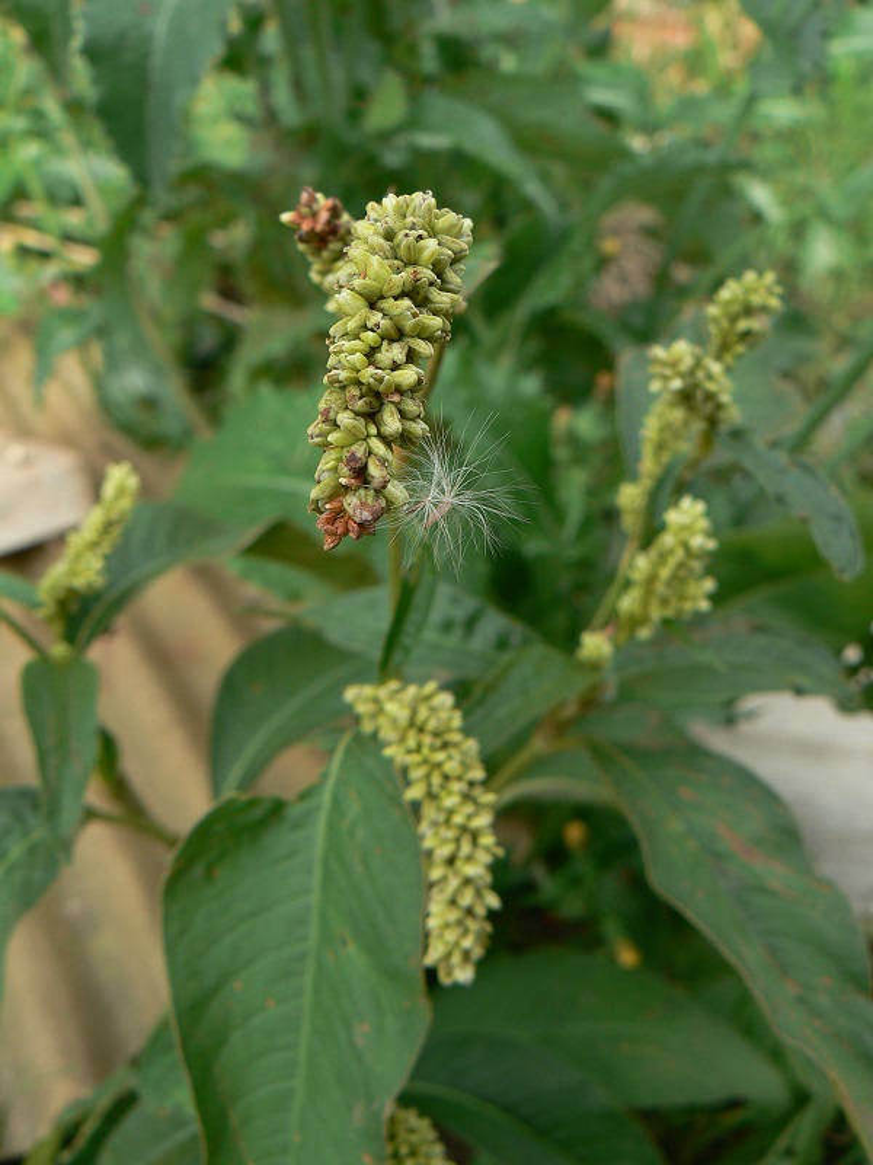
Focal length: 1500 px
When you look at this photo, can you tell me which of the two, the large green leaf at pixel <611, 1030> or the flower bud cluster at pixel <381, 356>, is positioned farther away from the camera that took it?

The large green leaf.

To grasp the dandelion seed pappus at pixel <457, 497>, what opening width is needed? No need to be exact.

About 2 cm.

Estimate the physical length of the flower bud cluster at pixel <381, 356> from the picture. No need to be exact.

About 4 cm.

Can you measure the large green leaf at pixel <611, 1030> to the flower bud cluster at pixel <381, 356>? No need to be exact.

About 18 cm.

